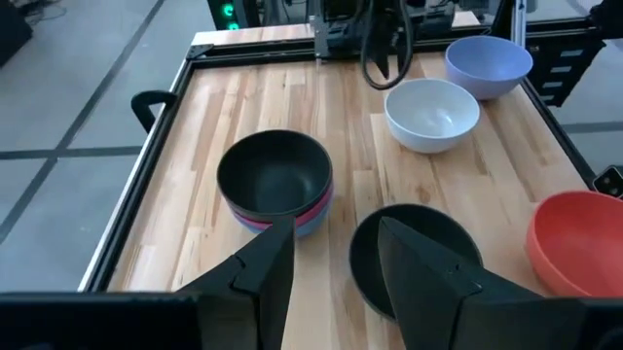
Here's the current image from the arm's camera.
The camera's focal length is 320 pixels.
In order to align with the black round bowl located at 274,171, should the arm translate left or right?

left

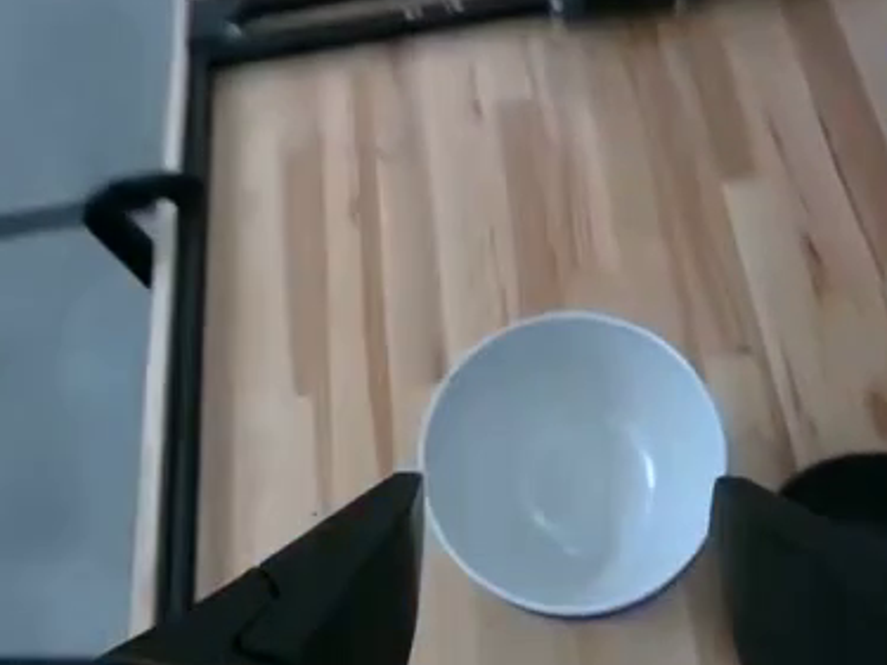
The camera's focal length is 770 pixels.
In order to align with the black round bowl located at 876,491, should the arm translate left or right?

right

